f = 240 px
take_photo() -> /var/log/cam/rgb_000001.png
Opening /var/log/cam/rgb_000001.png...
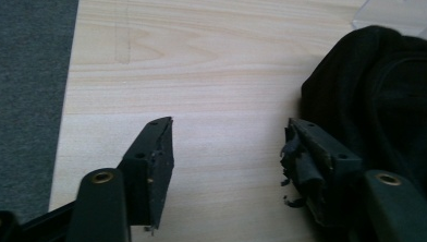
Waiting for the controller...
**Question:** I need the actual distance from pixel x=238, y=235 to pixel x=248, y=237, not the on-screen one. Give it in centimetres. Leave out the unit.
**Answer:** 0.6

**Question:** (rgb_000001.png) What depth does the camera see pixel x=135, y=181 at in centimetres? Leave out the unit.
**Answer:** 7.2

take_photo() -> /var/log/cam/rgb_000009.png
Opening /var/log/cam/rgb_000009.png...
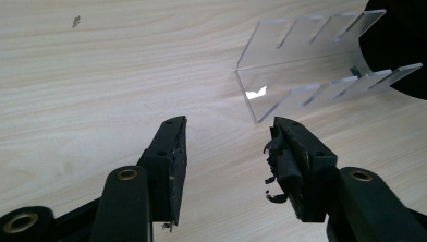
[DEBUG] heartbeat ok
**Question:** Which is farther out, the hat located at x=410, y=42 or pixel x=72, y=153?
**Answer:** hat located at x=410, y=42

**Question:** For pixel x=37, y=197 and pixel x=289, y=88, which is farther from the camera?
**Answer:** pixel x=289, y=88

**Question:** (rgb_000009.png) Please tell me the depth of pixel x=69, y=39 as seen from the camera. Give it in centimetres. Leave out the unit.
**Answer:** 22.9

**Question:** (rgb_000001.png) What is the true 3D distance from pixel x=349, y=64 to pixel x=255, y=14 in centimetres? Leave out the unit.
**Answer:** 11.3

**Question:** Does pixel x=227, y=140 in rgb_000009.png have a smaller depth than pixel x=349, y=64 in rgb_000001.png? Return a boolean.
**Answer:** false

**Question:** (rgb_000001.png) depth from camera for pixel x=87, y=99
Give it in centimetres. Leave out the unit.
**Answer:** 14.3

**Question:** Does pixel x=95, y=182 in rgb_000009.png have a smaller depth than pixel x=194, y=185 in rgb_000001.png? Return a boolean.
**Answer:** false

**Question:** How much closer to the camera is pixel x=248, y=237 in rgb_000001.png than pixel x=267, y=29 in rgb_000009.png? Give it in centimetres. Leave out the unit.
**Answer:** 8.5

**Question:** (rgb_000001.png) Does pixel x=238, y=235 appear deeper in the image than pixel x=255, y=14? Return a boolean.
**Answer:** false

